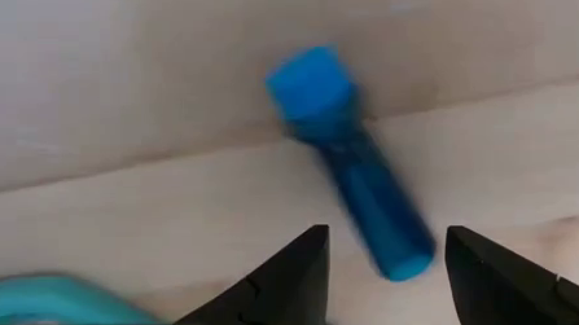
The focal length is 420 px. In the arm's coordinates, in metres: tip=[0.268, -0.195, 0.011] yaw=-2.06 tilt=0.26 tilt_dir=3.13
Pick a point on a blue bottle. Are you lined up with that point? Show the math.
Blue bottle: pixel (351, 158)
Spot straight below the gripper: (390, 247)
Offset right in the picture ~ -0.009 m
Offset up in the picture ~ 0.023 m
Picture right, in the arm's axes = (cos(yaw), sin(yaw)) = (cos(-2.06), sin(-2.06)) = (-0.470, -0.883)
Picture up, in the arm's axes = (-sin(yaw), cos(yaw)) = (0.883, -0.470)
Move = offset right * picture right + offset up * picture up = -0.009 * (-0.470, -0.883) + 0.023 * (0.883, -0.470) = (0.025, -0.003) m
New position = tip + move = (0.268, -0.195) + (0.025, -0.003) = (0.293, -0.198) m
Distance to move = sqrt(0.025**2 + (-0.003)**2) = 0.025 m
Lined up (within 0.02 m)? 0.025 >= 0.02, so no
